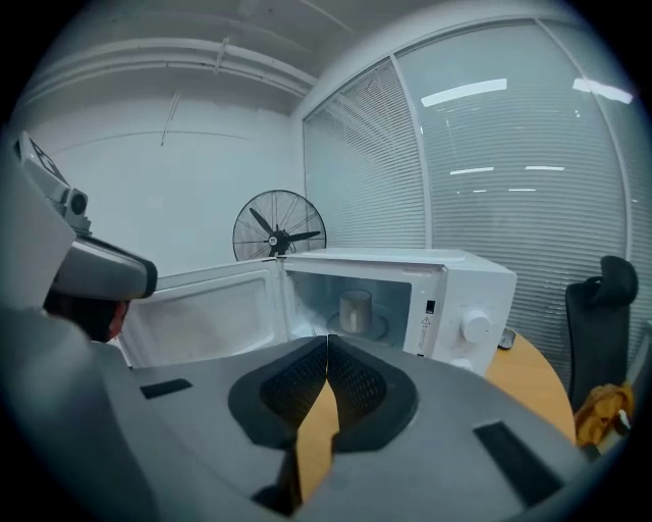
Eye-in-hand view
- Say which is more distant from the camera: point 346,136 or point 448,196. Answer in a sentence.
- Seen from the camera, of point 346,136 and point 448,196 the further one is point 346,136.
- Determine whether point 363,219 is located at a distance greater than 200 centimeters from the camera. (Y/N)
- N
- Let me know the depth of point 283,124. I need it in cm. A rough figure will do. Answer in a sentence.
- Measured from the camera, point 283,124 is 145 centimeters away.
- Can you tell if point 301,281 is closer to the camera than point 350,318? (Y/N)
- N
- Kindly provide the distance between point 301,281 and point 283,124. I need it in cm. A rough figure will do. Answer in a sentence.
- The Euclidean distance from point 301,281 to point 283,124 measures 201 centimeters.
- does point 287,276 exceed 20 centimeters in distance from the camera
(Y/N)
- Y
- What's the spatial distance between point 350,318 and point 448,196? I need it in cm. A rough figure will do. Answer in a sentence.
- The actual distance between point 350,318 and point 448,196 is close to 74 centimeters.
